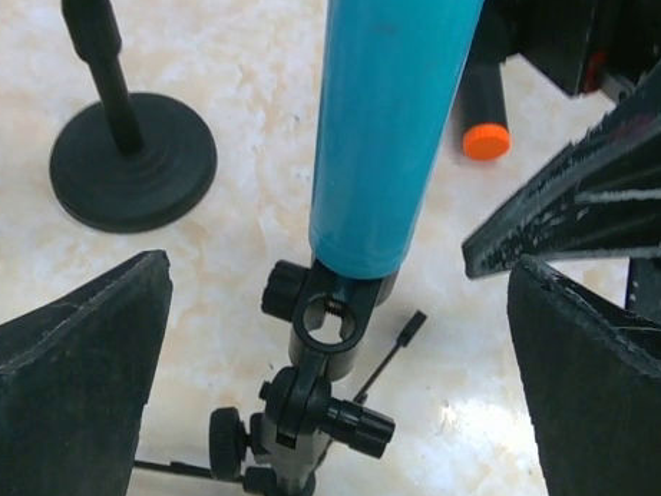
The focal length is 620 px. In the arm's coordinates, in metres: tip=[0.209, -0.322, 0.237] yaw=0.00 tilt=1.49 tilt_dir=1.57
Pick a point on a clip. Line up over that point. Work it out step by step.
Clip: at (330, 313)
Spot straight below the gripper: (315, 466)
Offset right in the image ≈ 0.001 m
Offset up in the image ≈ 0.007 m
Image right, in the arm's axes = (cos(yaw), sin(yaw)) = (cos(0.00), sin(0.00)) = (1.000, 0.000)
Image up, in the arm's axes = (-sin(yaw), cos(yaw)) = (0.000, 1.000)
Move = offset right × image right + offset up × image up = 0.001 × (1.000, 0.000) + 0.007 × (0.000, 1.000) = (0.001, 0.007) m
New position = tip + move = (0.209, -0.322) + (0.001, 0.007) = (0.210, -0.315) m
Length of the move = √(0.001² + 0.007²) = 0.007 m
Lined up to begin with (within 0.02 m)? 0.007 < 0.02, so yes
